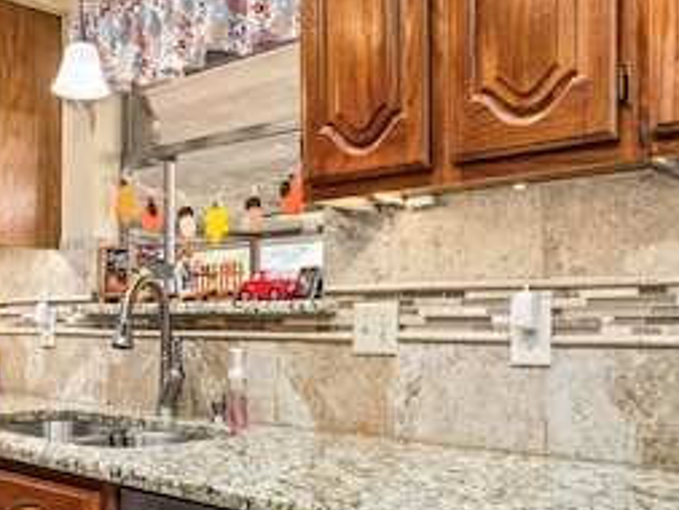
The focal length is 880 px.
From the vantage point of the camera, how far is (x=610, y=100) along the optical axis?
1.41m

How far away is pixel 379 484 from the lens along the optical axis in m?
1.40

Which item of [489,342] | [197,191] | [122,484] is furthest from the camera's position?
[197,191]

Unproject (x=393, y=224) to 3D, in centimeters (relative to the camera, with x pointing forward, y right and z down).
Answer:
(199, 11, -7)

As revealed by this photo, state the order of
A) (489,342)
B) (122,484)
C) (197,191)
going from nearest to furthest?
(122,484) → (489,342) → (197,191)

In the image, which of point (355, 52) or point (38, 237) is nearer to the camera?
point (355, 52)

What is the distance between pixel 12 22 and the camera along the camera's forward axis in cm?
286

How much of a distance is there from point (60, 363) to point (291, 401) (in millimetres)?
1043

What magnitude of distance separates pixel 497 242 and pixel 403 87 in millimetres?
386

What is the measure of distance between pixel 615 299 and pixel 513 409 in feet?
0.94

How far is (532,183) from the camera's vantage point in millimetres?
1765

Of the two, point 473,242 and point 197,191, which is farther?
point 197,191

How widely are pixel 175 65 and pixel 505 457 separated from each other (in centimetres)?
148

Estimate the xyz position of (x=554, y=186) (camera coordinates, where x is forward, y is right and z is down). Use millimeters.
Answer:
(1745, 397, -126)

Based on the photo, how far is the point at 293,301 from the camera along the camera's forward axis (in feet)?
6.93

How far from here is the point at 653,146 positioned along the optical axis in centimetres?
139

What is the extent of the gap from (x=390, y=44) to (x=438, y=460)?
772 mm

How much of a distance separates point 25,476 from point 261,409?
0.67 m

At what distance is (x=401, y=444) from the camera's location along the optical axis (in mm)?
1848

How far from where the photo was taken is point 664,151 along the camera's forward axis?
1.38 metres

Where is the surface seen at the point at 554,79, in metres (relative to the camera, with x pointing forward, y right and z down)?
(1.47, 0.33, -0.27)

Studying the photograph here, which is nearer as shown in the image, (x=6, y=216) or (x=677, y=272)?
(x=677, y=272)

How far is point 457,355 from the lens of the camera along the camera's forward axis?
1.85 meters
